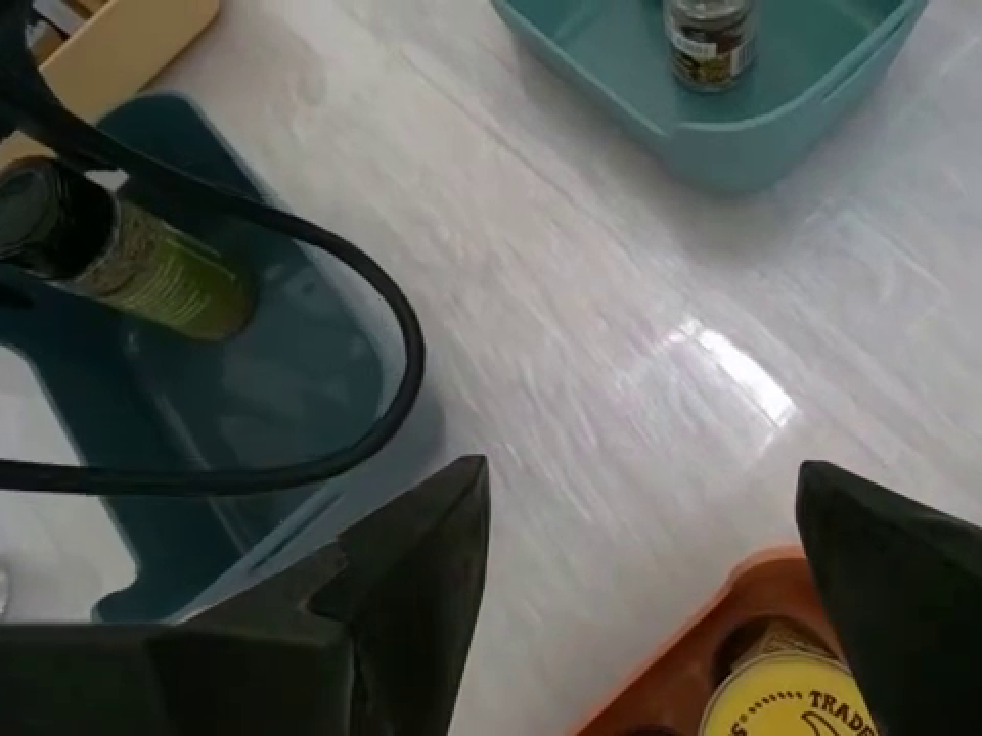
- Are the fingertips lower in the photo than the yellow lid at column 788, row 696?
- no
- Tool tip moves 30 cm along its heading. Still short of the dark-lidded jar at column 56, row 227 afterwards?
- no
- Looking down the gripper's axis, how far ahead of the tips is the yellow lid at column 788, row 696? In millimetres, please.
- 26 mm
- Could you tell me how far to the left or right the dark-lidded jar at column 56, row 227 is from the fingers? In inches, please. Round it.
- 8 in left
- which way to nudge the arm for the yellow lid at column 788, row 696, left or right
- right
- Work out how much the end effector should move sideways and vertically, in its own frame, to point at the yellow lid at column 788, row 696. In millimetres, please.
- 38 mm right, 73 mm down
